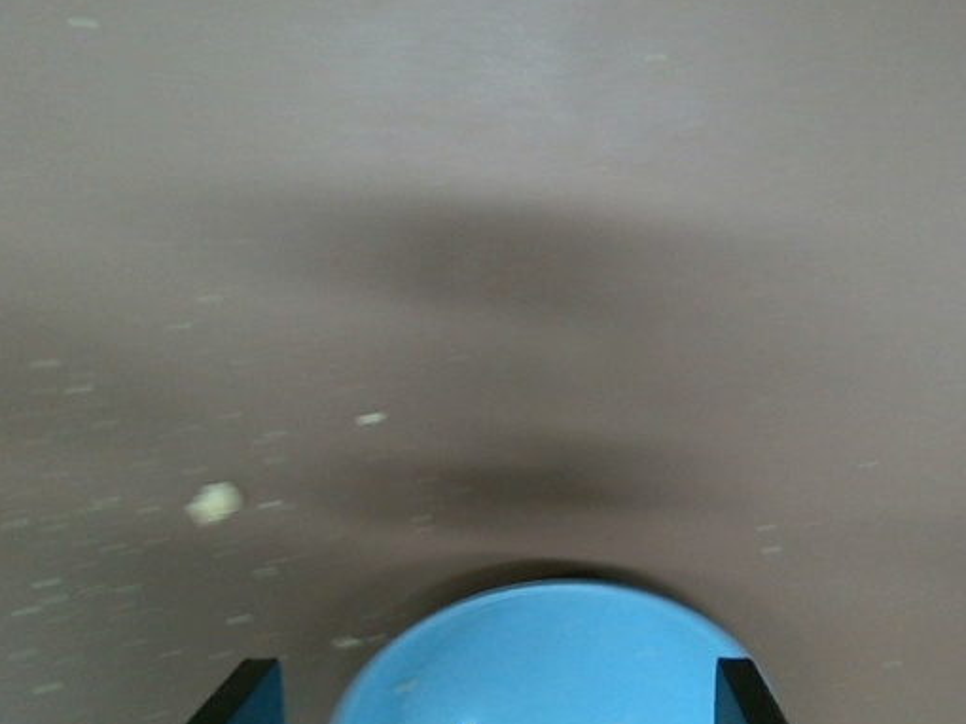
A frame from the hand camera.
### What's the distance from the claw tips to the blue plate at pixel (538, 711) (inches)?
approximately 7 in

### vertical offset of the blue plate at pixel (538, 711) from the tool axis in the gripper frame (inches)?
4 in down

